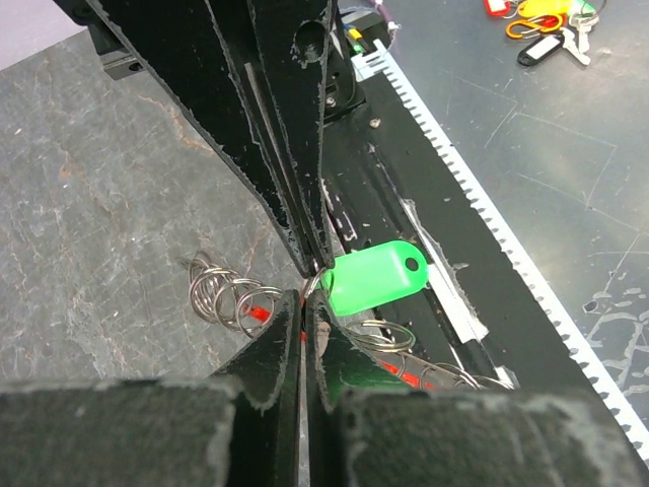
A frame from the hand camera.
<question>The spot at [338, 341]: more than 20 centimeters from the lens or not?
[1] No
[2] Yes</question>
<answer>[1]</answer>
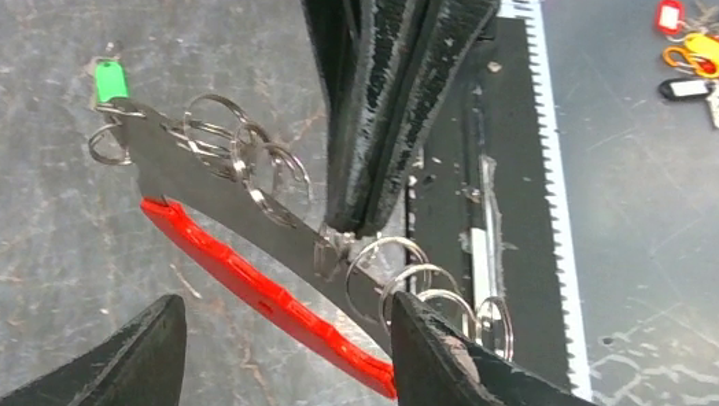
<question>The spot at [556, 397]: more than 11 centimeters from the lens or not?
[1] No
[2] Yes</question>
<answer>[1]</answer>
